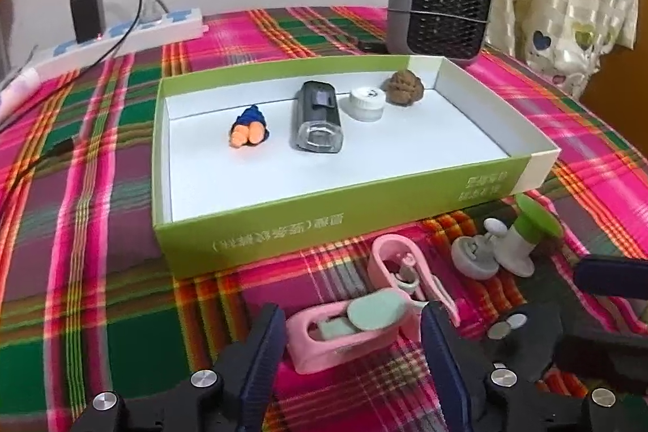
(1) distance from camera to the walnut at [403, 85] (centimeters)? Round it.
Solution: 26 cm.
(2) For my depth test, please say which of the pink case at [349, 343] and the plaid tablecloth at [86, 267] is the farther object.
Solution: The plaid tablecloth.
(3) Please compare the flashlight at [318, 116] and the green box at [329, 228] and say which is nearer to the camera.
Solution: The green box.
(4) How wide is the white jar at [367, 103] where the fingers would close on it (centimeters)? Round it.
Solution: 3 cm.
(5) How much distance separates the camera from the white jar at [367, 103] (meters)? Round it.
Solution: 0.24 m.
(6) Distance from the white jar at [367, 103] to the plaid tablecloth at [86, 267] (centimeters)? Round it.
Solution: 21 cm.
